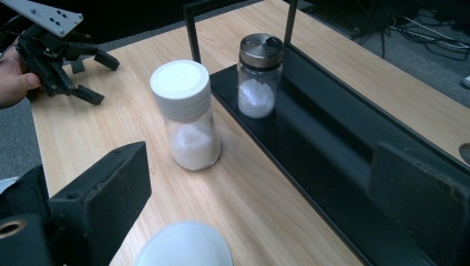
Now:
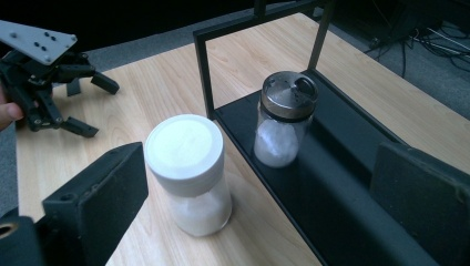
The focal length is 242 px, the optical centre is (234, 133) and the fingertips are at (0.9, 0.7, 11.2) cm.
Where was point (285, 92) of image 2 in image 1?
[258, 47]
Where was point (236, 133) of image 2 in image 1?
[223, 94]
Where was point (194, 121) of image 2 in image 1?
[186, 63]
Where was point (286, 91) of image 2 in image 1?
[259, 46]
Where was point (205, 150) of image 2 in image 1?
[197, 81]
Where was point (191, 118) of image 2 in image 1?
[184, 62]
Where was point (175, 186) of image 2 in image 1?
[173, 107]
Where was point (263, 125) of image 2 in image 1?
[244, 82]
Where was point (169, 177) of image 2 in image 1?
[167, 98]
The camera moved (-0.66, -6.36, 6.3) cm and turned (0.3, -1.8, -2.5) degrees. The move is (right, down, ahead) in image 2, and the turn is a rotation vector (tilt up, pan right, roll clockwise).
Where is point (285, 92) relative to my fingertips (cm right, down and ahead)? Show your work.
Same point in image 1: (258, 47)
Lens distortion: small
Without the rotation = (258, 47) rotated by (-0.3, 1.8, 2.5) degrees = (269, 49)
Disparity in y = 49 − 92 = -43 px
Pixels from centre = 49 − 133 = -84 px
Depth = (focal length × move down − pixels from centre × move ahead) ÷ disparity = (242 × (-6.36) − (-84) × 6.3) ÷ (-43) = (-1539.12 − (-529.2)) ÷ (-43) = -1009.92 ÷ (-43) = 23.5 cm
Right of the camera = (x − centre x) × depth ÷ focal length = (285 − 234) × 23.5 ÷ 242 = 5.0 cm
Down from the camera = (y − centre y) × depth ÷ focal length = (92 − 133) × 23.5 ÷ 242 = -4.0 cm
From the fingertips = (right, down, depth) − fingertips = (5.0, -4.0, 23.5) − (0.9, 0.7, 11.2) = (4.1, -4.7, 12.3) cm
Between the fingers? no
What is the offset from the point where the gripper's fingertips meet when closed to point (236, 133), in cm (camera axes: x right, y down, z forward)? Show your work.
Same point in image 1: (223, 94)
Lens distortion: small
Without the rotation = (223, 94) rotated by (-0.3, 1.8, 2.5) degrees = (232, 95)
Disparity in y = 95 − 133 = -38 px
Pixels from centre = 95 − 133 = -38 px
Depth = (focal length × move down − pixels from centre × move ahead) ÷ disparity = (242 × (-6.36) − (-38) × 6.3) ÷ (-38) = (-1539.12 − (-239.4)) ÷ (-38) = -1299.72 ÷ (-38) = 34.2 cm
Right of the camera = (x − centre x) × depth ÷ focal length = (236 − 234) × 34.2 ÷ 242 = 0.3 cm
Down from the camera = (y − centre y) × depth ÷ focal length = (133 − 133) × 34.2 ÷ 242 = 0.0 cm
From the fingertips = (right, down, depth) − fingertips = (0.3, 0.0, 34.2) − (0.9, 0.7, 11.2) = (-0.6, -0.7, 23.0) cm
Between the fingers? no
